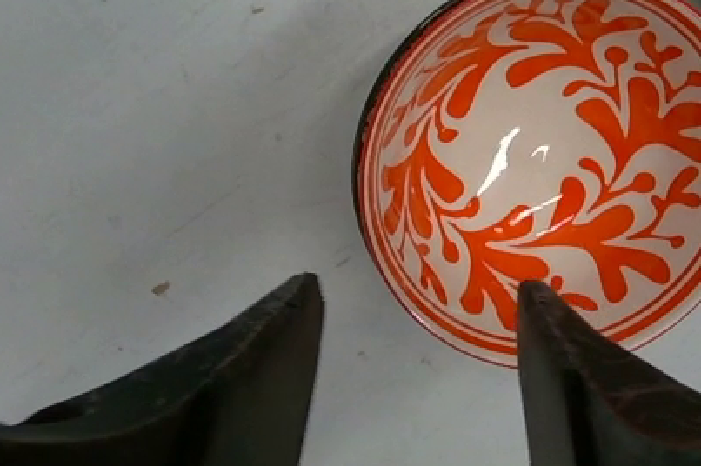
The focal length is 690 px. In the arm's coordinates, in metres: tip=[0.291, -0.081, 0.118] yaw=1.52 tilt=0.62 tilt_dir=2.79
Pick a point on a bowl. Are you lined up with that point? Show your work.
Bowl: at (560, 129)
Spot straight below the gripper: (389, 233)
Offset right in the image ~ 0.063 m
Offset up in the image ~ 0.020 m
Image right, in the arm's axes = (cos(yaw), sin(yaw)) = (cos(1.52), sin(1.52)) = (0.051, 0.999)
Image up, in the arm's axes = (-sin(yaw), cos(yaw)) = (-0.999, 0.051)
Move = offset right * image right + offset up * image up = 0.063 * (0.051, 0.999) + 0.020 * (-0.999, 0.051) = (-0.017, 0.064) m
Target = tip + move = (0.291, -0.081) + (-0.017, 0.064) = (0.274, -0.017) m
Distance to move = sqrt((-0.017)**2 + 0.064**2) = 0.066 m
Lined up (within 0.02 m)? 0.066 >= 0.02, so no
